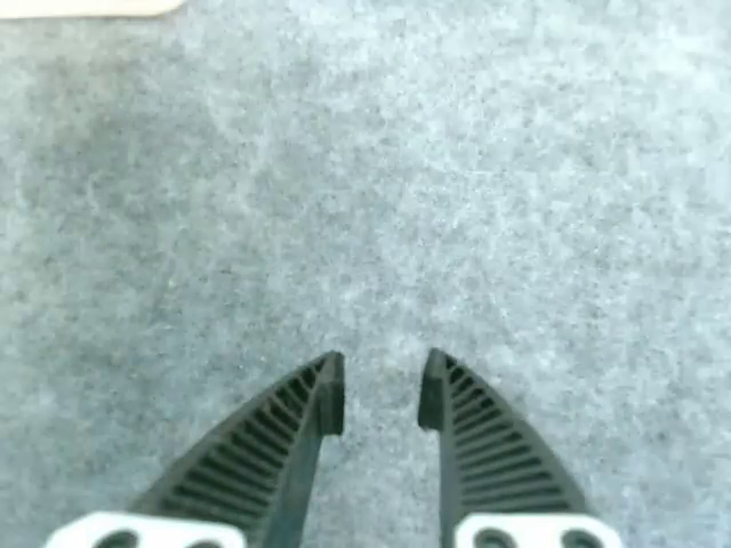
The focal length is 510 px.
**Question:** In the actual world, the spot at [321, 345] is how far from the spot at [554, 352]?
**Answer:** Approx. 6.9 centimetres.

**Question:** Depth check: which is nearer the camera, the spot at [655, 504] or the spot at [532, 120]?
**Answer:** The spot at [655, 504].

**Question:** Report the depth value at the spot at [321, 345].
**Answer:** Approx. 15.1 centimetres.

